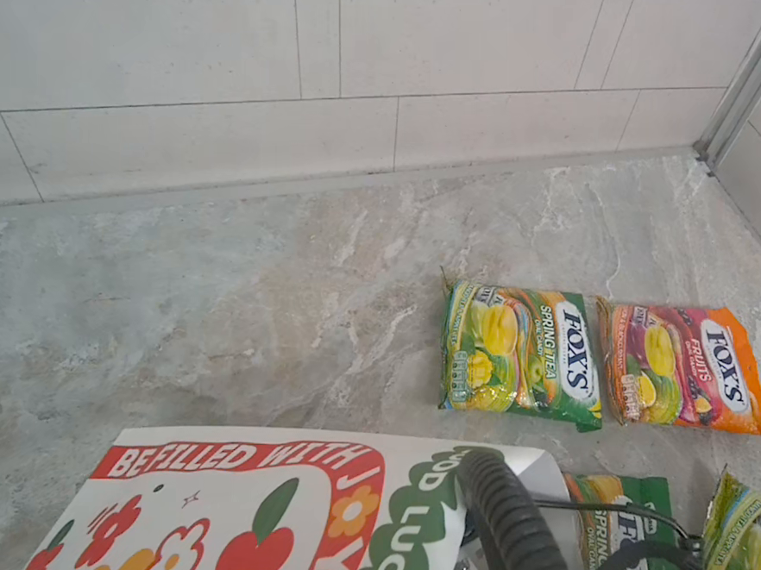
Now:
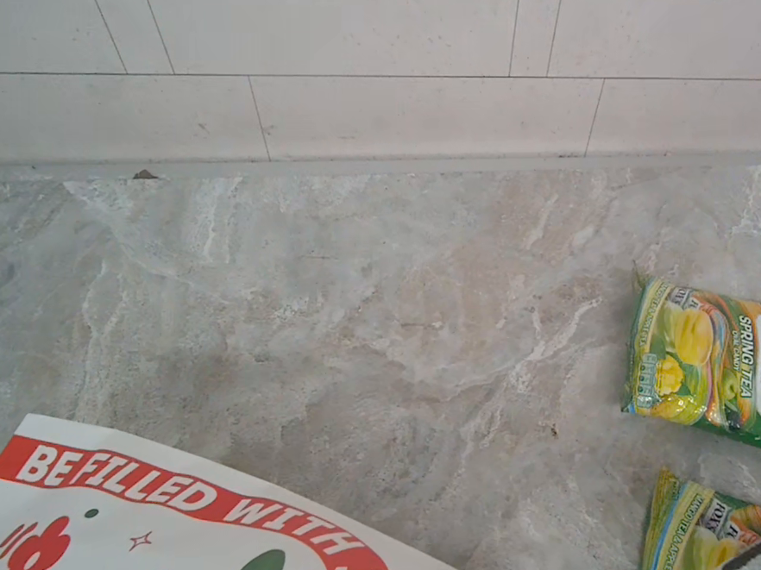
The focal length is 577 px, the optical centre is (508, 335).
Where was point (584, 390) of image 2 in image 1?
[405, 394]
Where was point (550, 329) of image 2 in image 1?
[368, 341]
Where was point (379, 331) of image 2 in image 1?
[184, 368]
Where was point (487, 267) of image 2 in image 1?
[298, 289]
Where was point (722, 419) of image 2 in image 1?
[531, 401]
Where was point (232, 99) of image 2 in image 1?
out of view
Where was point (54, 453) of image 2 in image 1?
moved
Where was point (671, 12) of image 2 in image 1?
[451, 33]
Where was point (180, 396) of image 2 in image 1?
out of view
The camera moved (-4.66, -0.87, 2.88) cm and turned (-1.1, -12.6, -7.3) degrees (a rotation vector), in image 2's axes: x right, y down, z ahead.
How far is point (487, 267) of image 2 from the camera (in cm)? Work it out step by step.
In image 1: (298, 289)
Lens distortion: small
Without the rotation = (298, 289) rotated by (1.1, 12.6, 7.3) degrees = (440, 263)
Parallax in x = 440 - 487 = -47 px
Pixels from centre = 440 - 508 = -68 px
Depth = (focal length × move right - pixels from centre × move ahead) / parallax = (577 × (-4.66) - (-68) × 2.88) / (-47) = (-2688.82 - (-195.84)) / (-47) = -2492.98 / (-47) = 53.0 cm
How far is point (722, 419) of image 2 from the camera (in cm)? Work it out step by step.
In image 1: (531, 401)
Lens distortion: small
Without the rotation = (531, 401) rotated by (1.1, 12.6, 7.3) degrees = (653, 402)
Parallax in x = 653 - 722 = -69 px
Pixels from centre = 653 - 508 = 145 px
Depth = (focal length × move right - pixels from centre × move ahead) / parallax = (577 × (-4.66) - 145 × 2.88) / (-69) = (-2688.82 - 417.6) / (-69) = -3106.42 / (-69) = 45.0 cm
